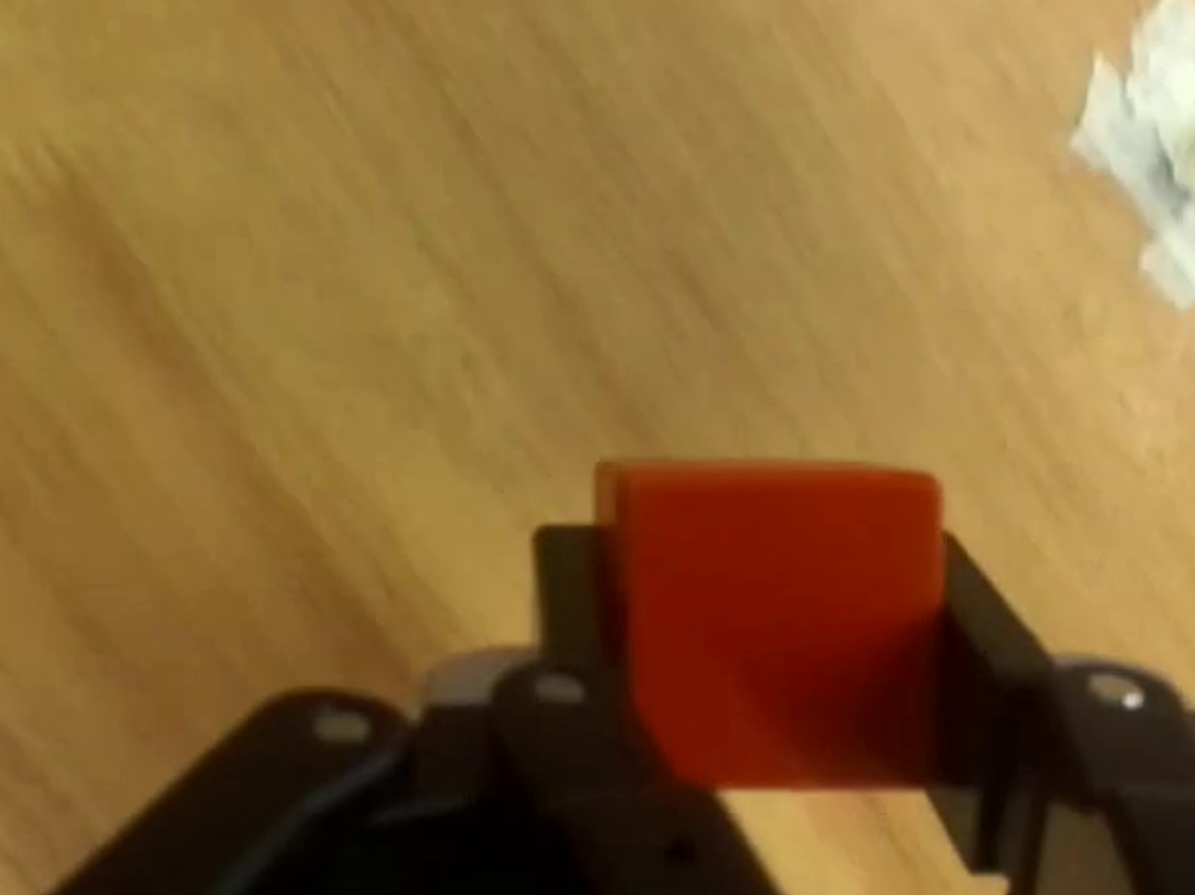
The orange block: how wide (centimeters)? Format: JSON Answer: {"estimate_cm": 3.2}
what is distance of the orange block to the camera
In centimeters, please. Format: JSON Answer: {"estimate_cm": 14.9}
